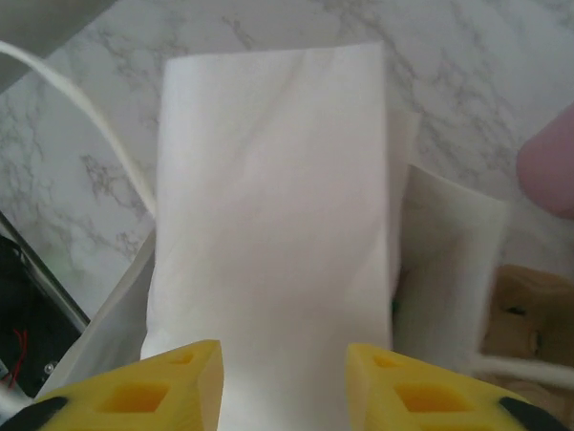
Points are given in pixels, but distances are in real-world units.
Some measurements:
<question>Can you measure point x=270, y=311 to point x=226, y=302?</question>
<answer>0.6 inches</answer>
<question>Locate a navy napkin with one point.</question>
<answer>No navy napkin in this image</answer>
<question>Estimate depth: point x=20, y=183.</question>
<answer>17.9 inches</answer>
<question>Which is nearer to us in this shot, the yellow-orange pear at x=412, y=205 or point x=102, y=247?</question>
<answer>Not in the image</answer>
